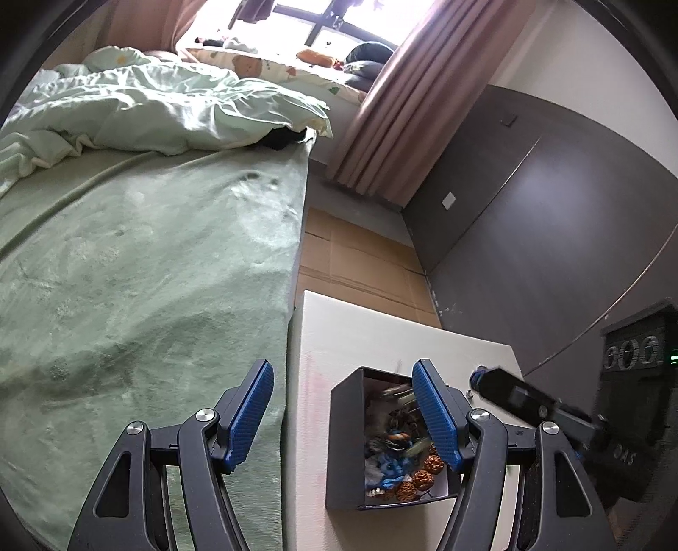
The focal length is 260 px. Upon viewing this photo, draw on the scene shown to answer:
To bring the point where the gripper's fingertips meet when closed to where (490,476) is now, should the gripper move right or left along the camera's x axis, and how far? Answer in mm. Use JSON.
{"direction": "right", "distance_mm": 39}

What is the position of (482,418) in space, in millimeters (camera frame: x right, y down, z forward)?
(48, 42, 72)

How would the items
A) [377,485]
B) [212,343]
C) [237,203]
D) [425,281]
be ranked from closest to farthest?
[377,485]
[212,343]
[237,203]
[425,281]

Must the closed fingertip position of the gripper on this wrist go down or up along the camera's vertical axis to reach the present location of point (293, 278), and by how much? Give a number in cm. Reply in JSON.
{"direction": "up", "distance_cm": 5.6}

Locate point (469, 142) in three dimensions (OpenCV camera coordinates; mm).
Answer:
(757, -898, 1209)

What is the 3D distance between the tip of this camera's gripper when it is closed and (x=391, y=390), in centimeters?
12.1

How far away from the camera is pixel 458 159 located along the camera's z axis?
1.293 m

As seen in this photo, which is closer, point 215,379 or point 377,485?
point 377,485

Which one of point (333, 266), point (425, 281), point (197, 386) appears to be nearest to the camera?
point (197, 386)

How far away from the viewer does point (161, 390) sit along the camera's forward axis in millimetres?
168

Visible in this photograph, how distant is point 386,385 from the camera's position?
223mm

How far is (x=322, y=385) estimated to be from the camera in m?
0.245

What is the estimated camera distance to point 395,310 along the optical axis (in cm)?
109.2

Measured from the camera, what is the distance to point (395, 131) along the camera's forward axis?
4.206ft

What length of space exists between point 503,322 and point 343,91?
1490 mm

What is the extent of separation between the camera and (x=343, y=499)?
0.486 feet

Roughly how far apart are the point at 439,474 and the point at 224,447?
21.3 centimetres

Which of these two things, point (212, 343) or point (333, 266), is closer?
point (212, 343)

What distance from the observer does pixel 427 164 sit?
1.486m

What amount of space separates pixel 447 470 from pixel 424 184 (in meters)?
1.734

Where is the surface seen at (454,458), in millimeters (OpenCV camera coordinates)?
(36, 51, 65)

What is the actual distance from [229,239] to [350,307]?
182 mm

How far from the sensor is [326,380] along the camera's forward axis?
25.0 centimetres

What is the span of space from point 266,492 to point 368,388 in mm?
128

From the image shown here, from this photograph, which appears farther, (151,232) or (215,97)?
(215,97)

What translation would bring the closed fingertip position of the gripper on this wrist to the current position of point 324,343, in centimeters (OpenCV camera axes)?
(-1.7, 1.8, 14.9)

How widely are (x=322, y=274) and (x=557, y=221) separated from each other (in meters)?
0.953
